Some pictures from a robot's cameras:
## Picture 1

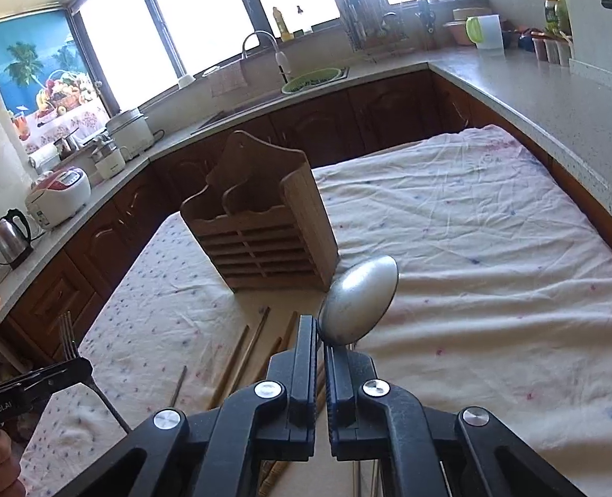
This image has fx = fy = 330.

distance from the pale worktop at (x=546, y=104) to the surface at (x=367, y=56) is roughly 1311 millimeters
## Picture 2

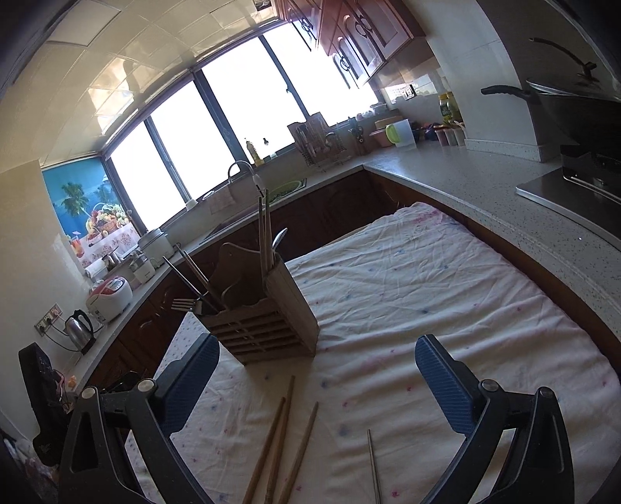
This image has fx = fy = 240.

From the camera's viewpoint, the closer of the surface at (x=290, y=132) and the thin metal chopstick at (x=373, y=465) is the thin metal chopstick at (x=373, y=465).
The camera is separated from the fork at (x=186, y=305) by 327 millimeters.
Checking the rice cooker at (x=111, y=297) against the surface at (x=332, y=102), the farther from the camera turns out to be the surface at (x=332, y=102).
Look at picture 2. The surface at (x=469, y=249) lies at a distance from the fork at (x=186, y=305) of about 478 millimeters.
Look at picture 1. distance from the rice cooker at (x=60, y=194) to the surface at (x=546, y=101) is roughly 1657 millimeters
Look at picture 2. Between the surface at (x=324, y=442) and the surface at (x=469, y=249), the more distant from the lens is the surface at (x=469, y=249).
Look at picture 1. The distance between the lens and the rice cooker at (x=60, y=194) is 1099 millimeters.
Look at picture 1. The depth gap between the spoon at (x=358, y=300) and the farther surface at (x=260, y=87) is 1662 millimeters.
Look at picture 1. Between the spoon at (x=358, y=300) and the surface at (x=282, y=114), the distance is 1384 millimeters.
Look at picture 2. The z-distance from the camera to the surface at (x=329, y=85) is 1602 millimeters.
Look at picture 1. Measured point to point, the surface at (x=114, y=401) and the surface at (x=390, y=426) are 411 millimeters apart.
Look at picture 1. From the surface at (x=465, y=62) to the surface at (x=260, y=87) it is 1248 millimeters.
